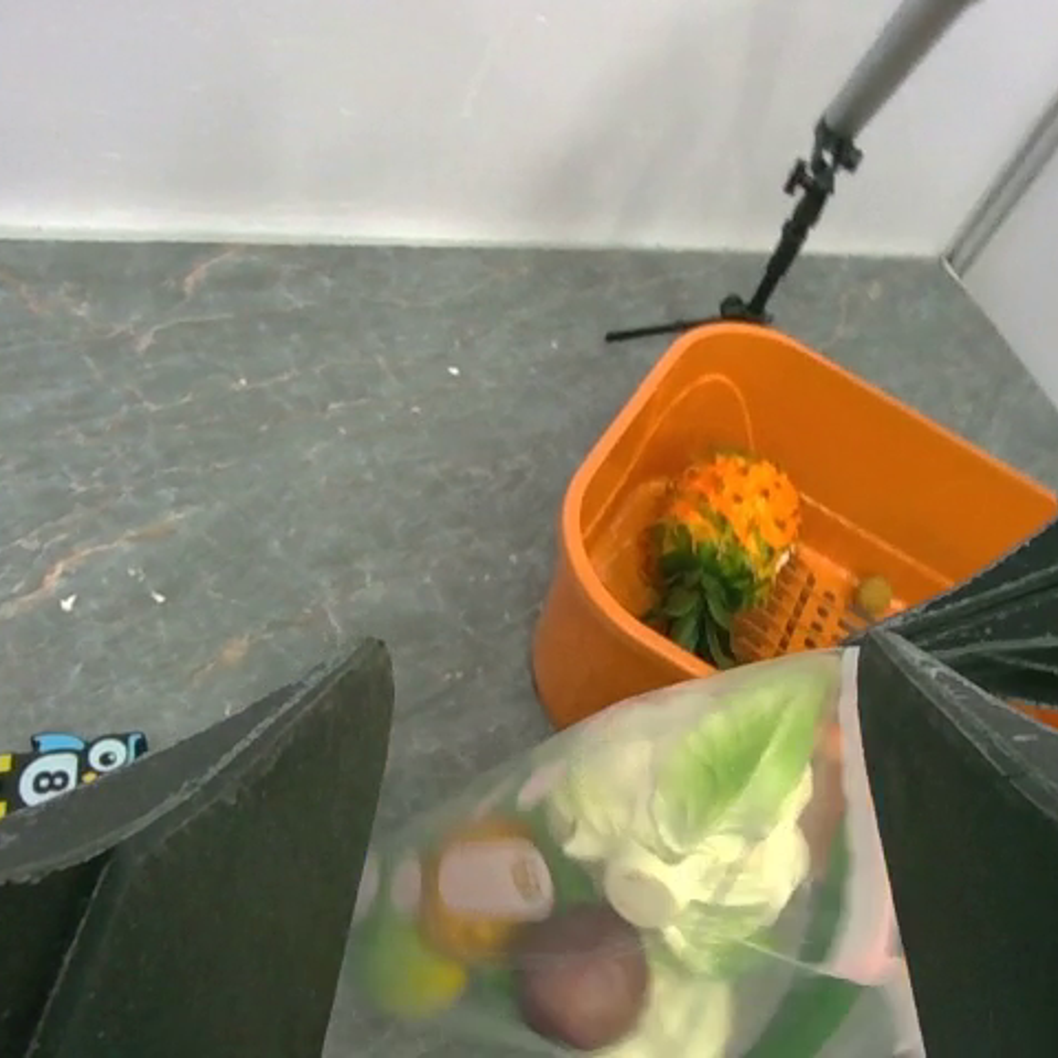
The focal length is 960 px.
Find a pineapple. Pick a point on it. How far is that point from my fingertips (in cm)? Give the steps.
Where the fingertips would meet: at (622, 651), depth ~ 14.9 cm
Pineapple: at (732, 516), depth ~ 59.5 cm
Ahead = object depth - fingertip depth = 59.5 - 14.9 = 44.6 cm
Right of the fingertips ~ 6.3 cm
Down from the fingertips ~ -2.8 cm
Distance = sqrt(ahead**2 + right**2 + down**2) = sqrt(44.6**2 + 6.3**2 + (-2.8)**2) = 45.1 cm
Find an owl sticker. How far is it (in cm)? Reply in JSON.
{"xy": [65, 761], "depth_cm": 48.0}
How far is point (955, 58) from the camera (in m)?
0.903
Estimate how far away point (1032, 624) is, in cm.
24.7
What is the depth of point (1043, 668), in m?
0.264
